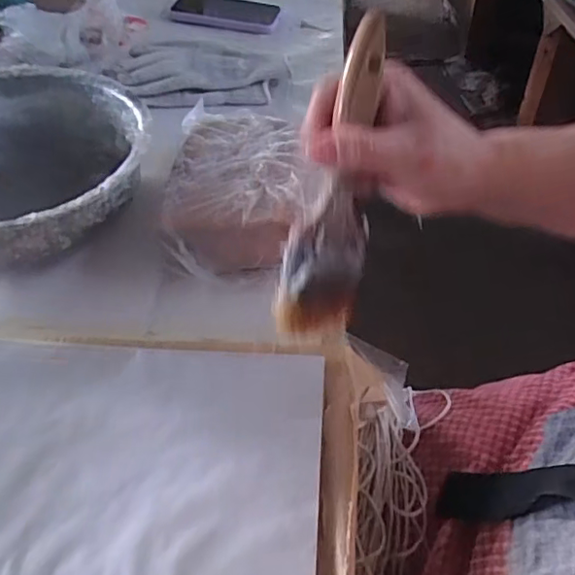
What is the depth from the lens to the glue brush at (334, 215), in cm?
30.2
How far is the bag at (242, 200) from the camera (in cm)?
48.7
